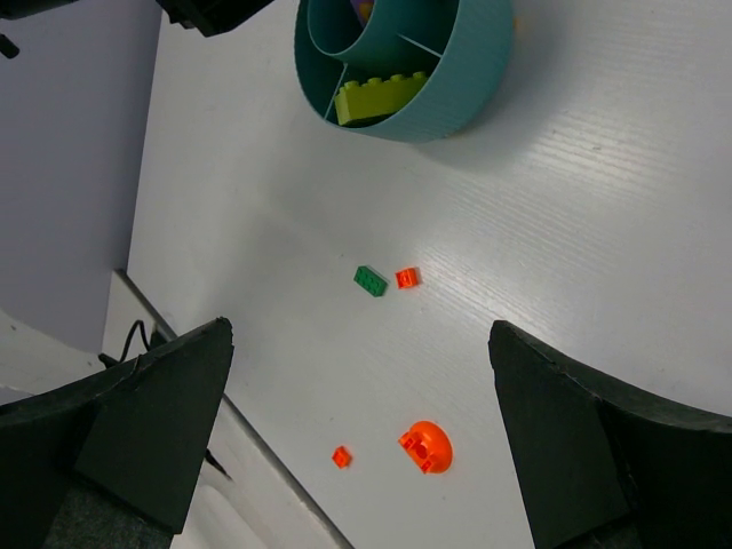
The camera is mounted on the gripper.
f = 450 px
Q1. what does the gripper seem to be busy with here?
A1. picking up and sorting toy bricks

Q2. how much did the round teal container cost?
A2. can't tell the price from a photo.

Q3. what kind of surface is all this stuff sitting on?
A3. a pale, whitish tabletop

Q4. What's the as-the-crow-flies distance from the loose green brick at [370, 279] to pixel [292, 462], in centimetres?
A4. ~26.7cm

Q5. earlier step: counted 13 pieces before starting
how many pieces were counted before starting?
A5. 13 pieces

